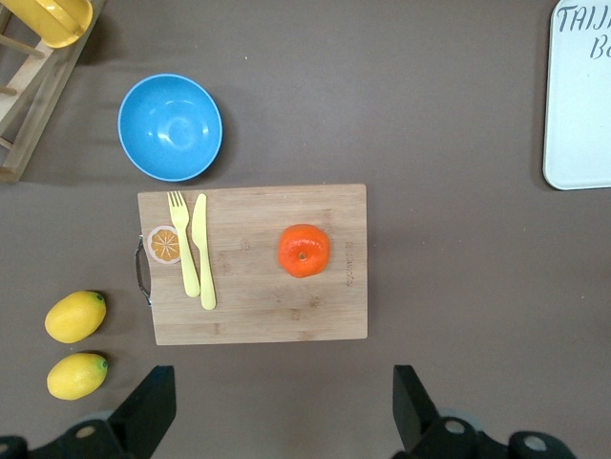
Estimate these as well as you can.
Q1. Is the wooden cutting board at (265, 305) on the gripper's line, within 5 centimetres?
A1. no

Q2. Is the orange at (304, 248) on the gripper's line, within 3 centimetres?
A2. yes

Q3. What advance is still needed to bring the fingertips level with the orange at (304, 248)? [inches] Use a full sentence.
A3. In the gripper's forward direction, the gap from the tips to the orange at (304, 248) measures 13 inches.

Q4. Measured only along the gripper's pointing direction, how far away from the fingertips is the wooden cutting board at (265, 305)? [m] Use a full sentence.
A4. The wooden cutting board at (265, 305) lies ahead of the gripper tips, along the gripper axis, by 0.39 metres.

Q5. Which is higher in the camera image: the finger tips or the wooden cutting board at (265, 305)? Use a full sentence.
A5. In the camera image, the wooden cutting board at (265, 305) appears higher than the finger tips.

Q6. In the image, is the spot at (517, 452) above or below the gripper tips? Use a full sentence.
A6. The spot at (517, 452) appears below the gripper tips in the image.

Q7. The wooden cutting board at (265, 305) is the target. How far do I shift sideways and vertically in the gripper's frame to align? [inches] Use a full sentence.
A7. The sideways and vertical offset from the gripper's axis to the wooden cutting board at (265, 305) is 2 inches to the left and 3 inches down.

